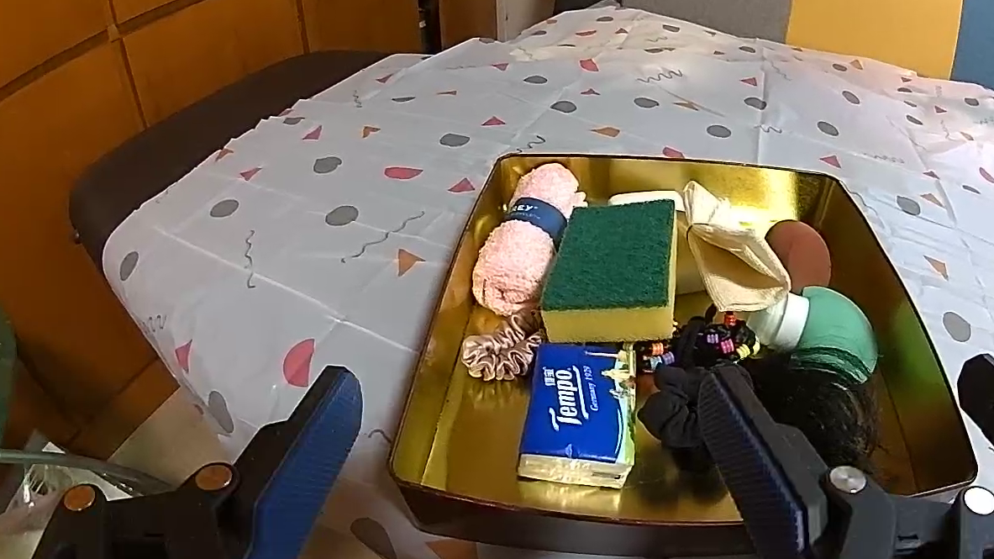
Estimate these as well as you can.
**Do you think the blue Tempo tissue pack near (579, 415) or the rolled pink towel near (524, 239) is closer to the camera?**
the blue Tempo tissue pack

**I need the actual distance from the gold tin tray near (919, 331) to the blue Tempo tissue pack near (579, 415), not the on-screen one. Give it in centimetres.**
20.4 centimetres

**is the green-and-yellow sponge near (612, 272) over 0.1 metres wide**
no

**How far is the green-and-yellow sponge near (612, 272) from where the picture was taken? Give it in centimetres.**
27.9 centimetres

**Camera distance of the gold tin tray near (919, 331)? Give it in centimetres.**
23.1 centimetres

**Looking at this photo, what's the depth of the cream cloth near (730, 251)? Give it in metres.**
0.276 metres

